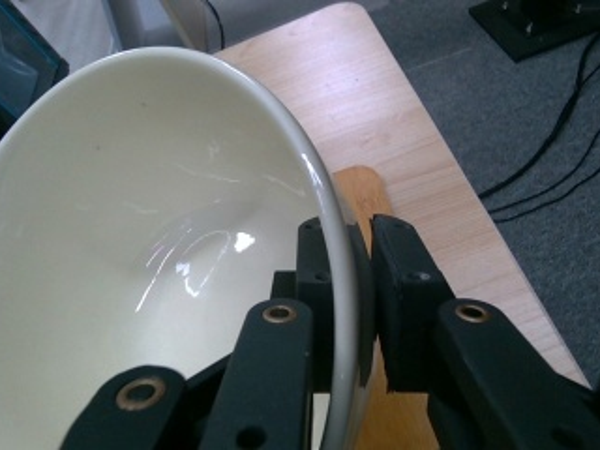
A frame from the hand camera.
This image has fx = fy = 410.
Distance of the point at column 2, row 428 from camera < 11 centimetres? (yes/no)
No.
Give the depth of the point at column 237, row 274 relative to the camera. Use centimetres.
17.8
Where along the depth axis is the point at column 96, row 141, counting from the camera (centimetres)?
17.3
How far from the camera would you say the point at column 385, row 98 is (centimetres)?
25.1
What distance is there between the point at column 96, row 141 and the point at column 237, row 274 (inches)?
3.2
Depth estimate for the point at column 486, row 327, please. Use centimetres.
6.5
